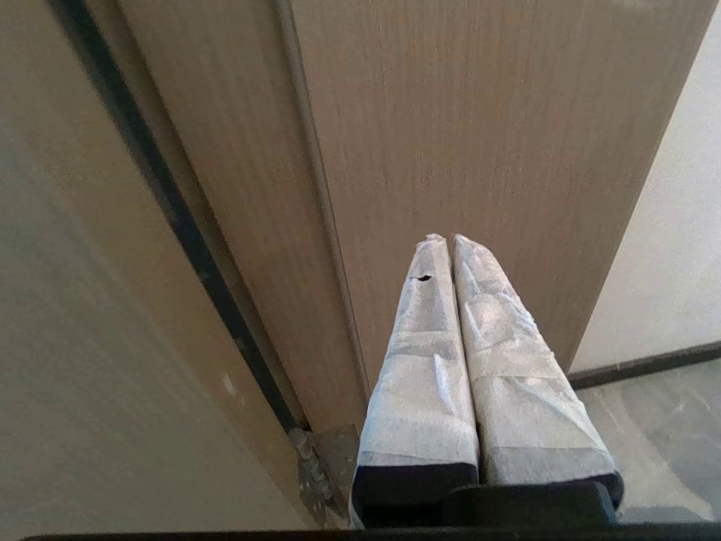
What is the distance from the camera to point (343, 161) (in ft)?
0.86

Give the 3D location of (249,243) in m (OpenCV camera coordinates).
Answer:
(-0.072, -0.017, 0.334)

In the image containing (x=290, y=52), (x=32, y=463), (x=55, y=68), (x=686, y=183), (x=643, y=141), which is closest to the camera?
(x=55, y=68)

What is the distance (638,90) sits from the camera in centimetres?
24.5

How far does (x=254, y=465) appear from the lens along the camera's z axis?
382 millimetres

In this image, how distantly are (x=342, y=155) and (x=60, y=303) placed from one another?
0.482ft

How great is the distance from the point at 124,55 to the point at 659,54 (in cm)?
26.1

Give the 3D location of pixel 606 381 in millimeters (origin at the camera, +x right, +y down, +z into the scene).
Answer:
(420, 190, 797)

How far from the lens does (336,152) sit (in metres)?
0.26

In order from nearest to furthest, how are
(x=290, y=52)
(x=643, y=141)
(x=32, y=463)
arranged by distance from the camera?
(x=290, y=52) < (x=643, y=141) < (x=32, y=463)

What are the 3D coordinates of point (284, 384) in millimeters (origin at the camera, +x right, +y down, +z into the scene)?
(-69, 105, 459)

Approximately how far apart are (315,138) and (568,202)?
0.16m

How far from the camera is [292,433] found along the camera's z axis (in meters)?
0.52

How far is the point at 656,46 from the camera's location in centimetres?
23.0

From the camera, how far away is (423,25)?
21.5cm

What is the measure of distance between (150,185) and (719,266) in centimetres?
70.9

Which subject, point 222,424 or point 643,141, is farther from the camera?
point 222,424

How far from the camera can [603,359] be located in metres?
0.78

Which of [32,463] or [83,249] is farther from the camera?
[32,463]

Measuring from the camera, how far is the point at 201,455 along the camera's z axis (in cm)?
35.3

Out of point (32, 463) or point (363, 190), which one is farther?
point (32, 463)

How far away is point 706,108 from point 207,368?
1.655 ft

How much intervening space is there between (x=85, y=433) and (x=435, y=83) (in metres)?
0.28
